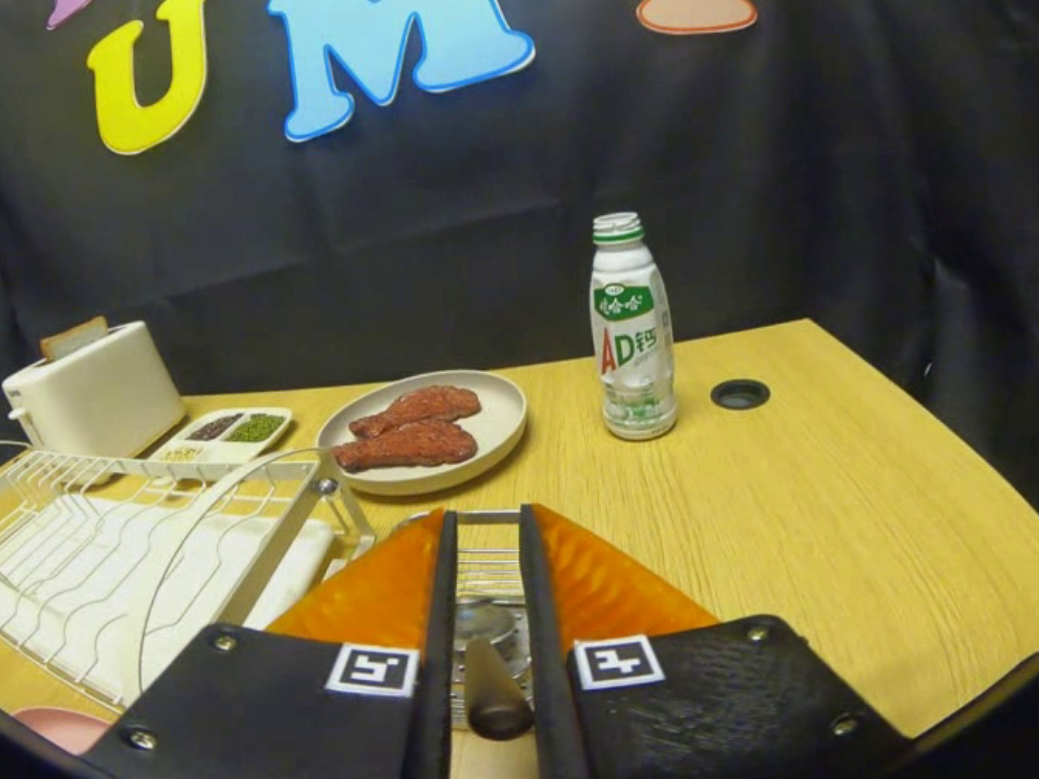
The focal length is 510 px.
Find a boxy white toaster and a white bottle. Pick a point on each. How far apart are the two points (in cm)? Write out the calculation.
Boxy white toaster: pixel (92, 400), depth: about 44.9 cm
White bottle: pixel (629, 296), depth: about 34.7 cm
Difference across the image: about 56.8 cm
Depth difference = 44.9 - 34.7 = 10.2 cm
Straight-line distance = sqrt(difference across the image^2 + depth difference^2) = sqrt(56.8^2 + 10.2^2) = 57.7 cm
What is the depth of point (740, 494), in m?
0.29
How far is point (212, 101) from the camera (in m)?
0.59
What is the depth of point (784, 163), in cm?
50.3
